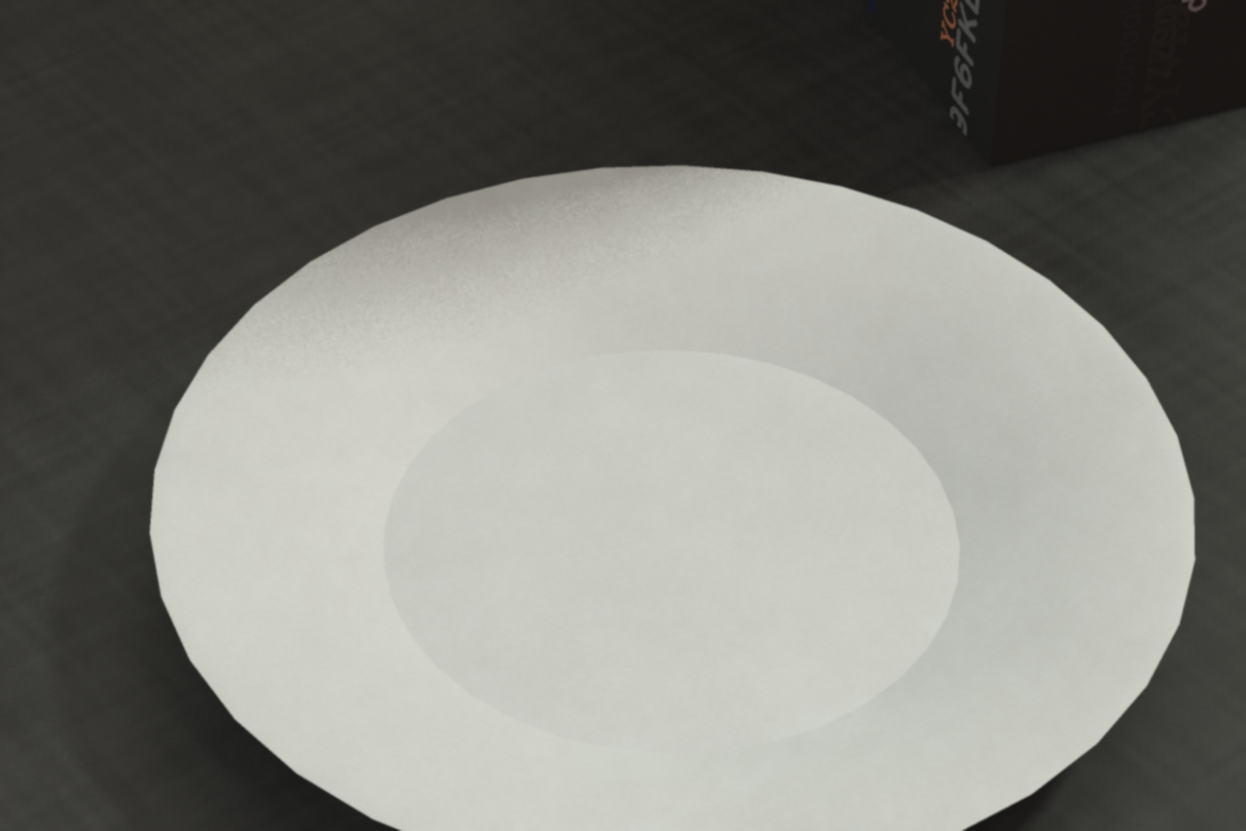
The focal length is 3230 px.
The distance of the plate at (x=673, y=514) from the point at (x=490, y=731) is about 58 millimeters.
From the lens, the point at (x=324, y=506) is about 517 millimeters away.
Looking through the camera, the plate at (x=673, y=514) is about 523 millimeters away.
